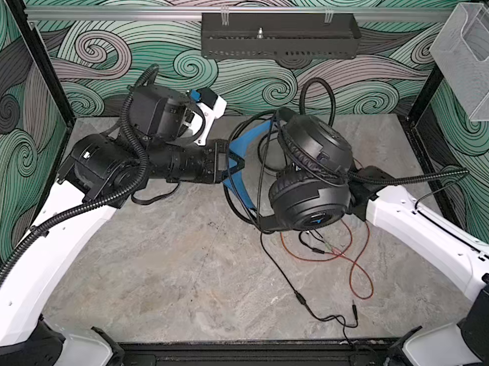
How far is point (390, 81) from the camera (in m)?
1.193
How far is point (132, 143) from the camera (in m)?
0.437
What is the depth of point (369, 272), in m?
0.901
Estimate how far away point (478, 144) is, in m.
0.980
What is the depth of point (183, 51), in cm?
110.2
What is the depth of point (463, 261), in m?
0.454
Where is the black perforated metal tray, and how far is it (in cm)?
(283, 36), 98.3 cm
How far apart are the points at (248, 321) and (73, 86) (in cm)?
89.2
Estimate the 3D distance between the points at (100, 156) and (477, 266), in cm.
47.3
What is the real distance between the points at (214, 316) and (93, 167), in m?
0.570
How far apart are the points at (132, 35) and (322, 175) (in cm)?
81.7
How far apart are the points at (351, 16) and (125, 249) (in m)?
0.856
